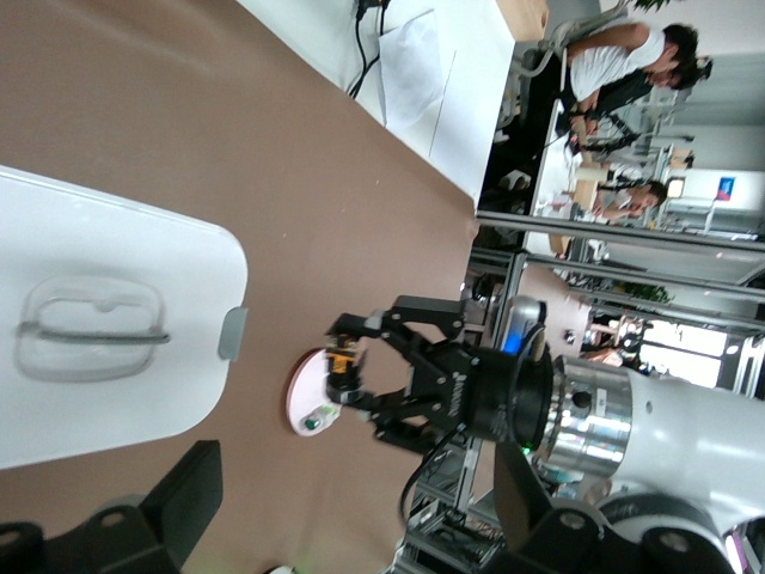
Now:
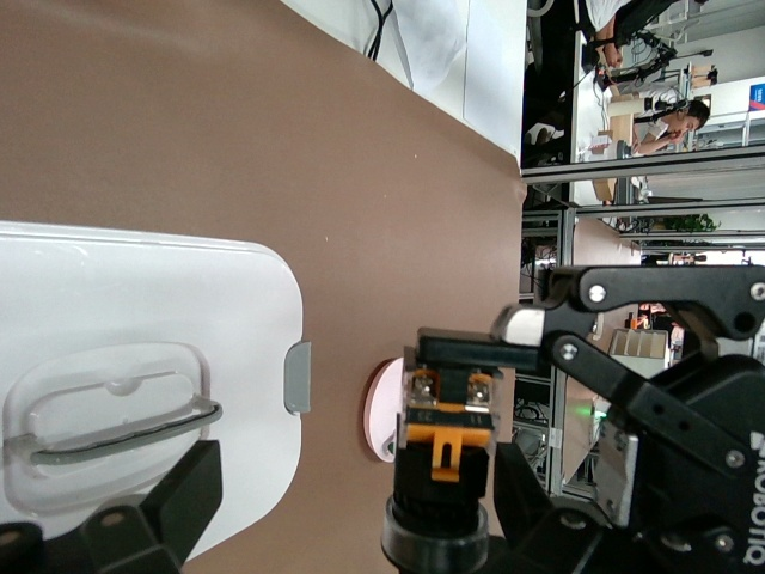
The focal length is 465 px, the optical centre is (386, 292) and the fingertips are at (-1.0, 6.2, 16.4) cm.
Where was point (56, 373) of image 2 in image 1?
[62, 286]
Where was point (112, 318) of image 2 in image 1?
[106, 258]
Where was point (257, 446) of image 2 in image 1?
[190, 373]
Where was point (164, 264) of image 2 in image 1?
[148, 228]
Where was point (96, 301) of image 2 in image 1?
[96, 244]
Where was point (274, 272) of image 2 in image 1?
[229, 250]
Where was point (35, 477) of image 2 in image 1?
[35, 352]
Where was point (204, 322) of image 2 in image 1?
[169, 275]
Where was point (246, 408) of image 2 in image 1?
[188, 344]
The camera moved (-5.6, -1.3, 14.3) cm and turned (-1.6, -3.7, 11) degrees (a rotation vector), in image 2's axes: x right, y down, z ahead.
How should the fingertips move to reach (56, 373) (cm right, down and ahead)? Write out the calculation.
In image 1: (62, 286)
Lens distortion: small
Corrected for the turn = (62, 286) rotated by (1.6, 3.7, -11) degrees = (108, 330)
Disparity in x = 108 - 56 = 52 px
Pixels from centre = 108 - 386 = -278 px
Depth = (focal length * move right - pixels from centre * move ahead) / disparity = (465 * (-5.6) - (-278) * 14.3) / 52 = (-2604 - (-3975.4)) / 52 = 1371.4 / 52 = 26.4 cm
Right of the camera ≈ -18.9 cm
Down from the camera ≈ 4.7 cm
Offset = (right, down, depth) - fingertips = (-18.9, 4.7, 26.4) - (-1.0, 6.2, 16.4) = (-17.9, -1.5, 10.0) cm
Between the fingers? no
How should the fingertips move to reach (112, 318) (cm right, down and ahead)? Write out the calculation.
In image 1: (106, 258)
Lens distortion: small
Corrected for the turn = (106, 258) rotated by (1.6, 3.7, -11) degrees = (143, 296)
Disparity in x = 143 - 112 = 31 px
Pixels from centre = 143 - 386 = -243 px
Depth = (focal length * move right - pixels from centre * move ahead) / disparity = (465 * (-5.6) - (-243) * 14.3) / 31 = (-2604 - (-3474.9)) / 31 = 870.9 / 31 = 28.1 cm
Right of the camera = (x - centre x) * depth / focal length = (112 - 386) * 28.1 / 465 = -16.6 cm
Down from the camera = (y - centre y) * depth / focal length = (318 - 292) * 28.1 / 465 = 1.6 cm
Offset = (right, down, depth) - fingertips = (-16.6, 1.6, 28.1) - (-1.0, 6.2, 16.4) = (-15.6, -4.6, 11.7) cm
Between the fingers? no
